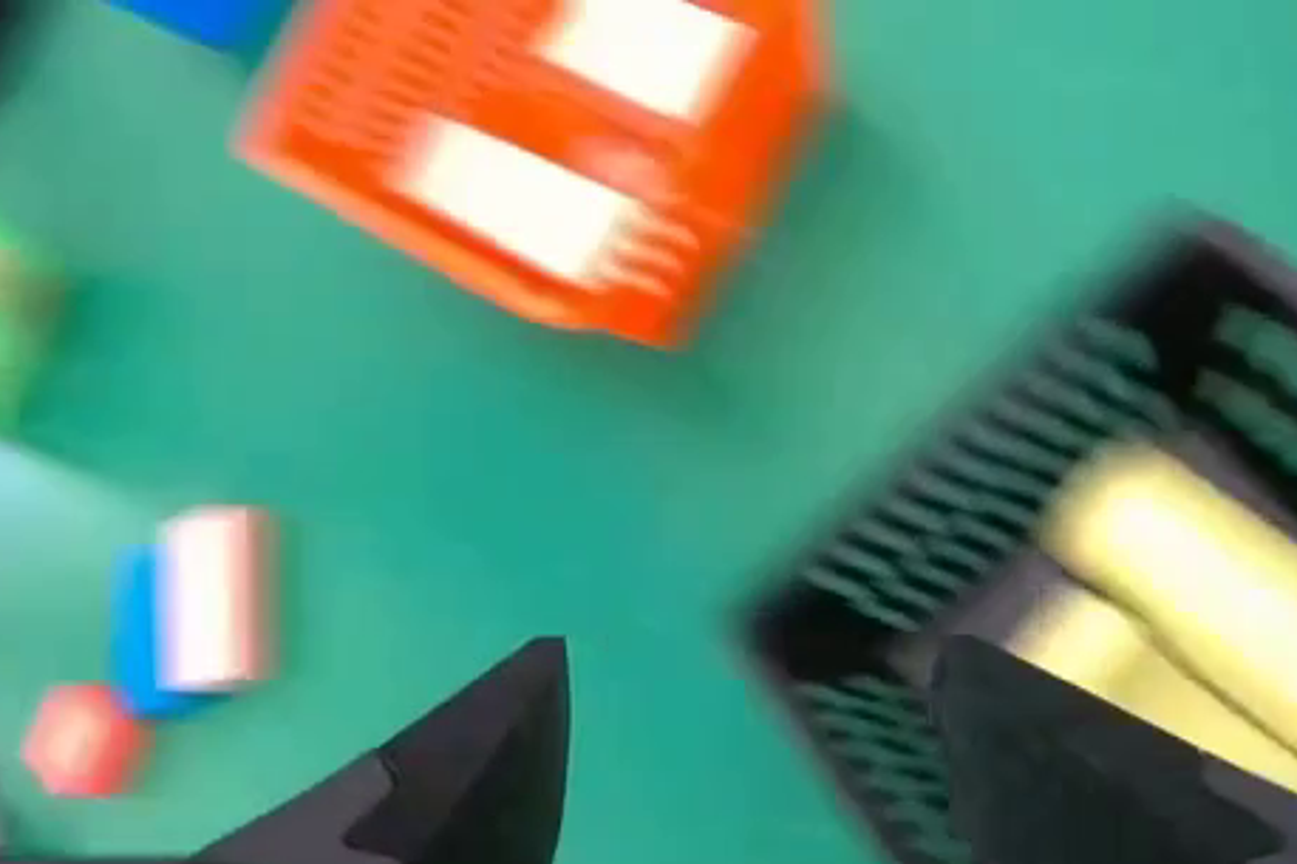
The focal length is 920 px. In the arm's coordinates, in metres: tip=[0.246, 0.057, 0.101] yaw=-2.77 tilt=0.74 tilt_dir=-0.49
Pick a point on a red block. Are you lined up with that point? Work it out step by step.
Red block: at (83, 740)
Where the gripper would land if lowered vertically: (958, 677)
Gap right in the image ≈ -0.300 m
Gap up in the image ≈ -0.024 m
Image right, in the arm's axes = (cos(yaw), sin(yaw)) = (cos(-2.77), sin(-2.77)) = (-0.932, -0.363)
Image up, in the arm's axes = (-sin(yaw), cos(yaw)) = (0.363, -0.932)
Move = gap right · image right + gap up · image up = -0.300 · (-0.932, -0.363) + (-0.024) · (0.363, -0.932) = (0.271, 0.131) m
Goal = tip + move = (0.246, 0.057) + (0.271, 0.131) = (0.517, 0.188) m
Distance to move = √(0.271² + 0.131²) = 0.301 m
Lined up (within 0.02 m)? 0.301 ≥ 0.02, so no
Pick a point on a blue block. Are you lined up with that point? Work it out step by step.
Blue block: at (154, 703)
Where the gripper would land if lowered vertically: (958, 677)
Gap right in the image ≈ -0.268 m
Gap up in the image ≈ -0.009 m
Image right, in the arm's axes = (cos(yaw), sin(yaw)) = (cos(-2.77), sin(-2.77)) = (-0.932, -0.363)
Image up, in the arm's axes = (-sin(yaw), cos(yaw)) = (0.363, -0.932)
Move = gap right · image right + gap up · image up = -0.268 · (-0.932, -0.363) + (-0.009) · (0.363, -0.932) = (0.247, 0.106) m
Goal = tip + move = (0.246, 0.057) + (0.247, 0.106) = (0.493, 0.163) m
Distance to move = √(0.247² + 0.106²) = 0.269 m
Lined up (within 0.02 m)? 0.269 ≥ 0.02, so no
